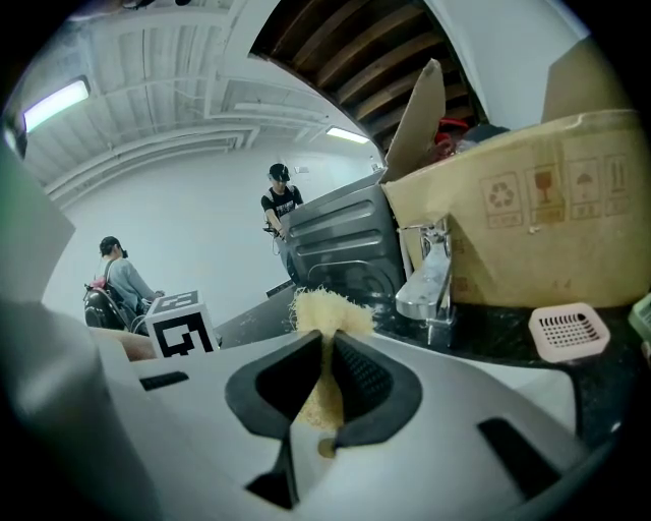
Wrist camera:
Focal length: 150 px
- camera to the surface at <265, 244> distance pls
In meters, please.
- 2.08 m
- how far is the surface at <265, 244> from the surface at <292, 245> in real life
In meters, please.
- 1.54 m
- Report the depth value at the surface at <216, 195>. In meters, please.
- 1.68 m
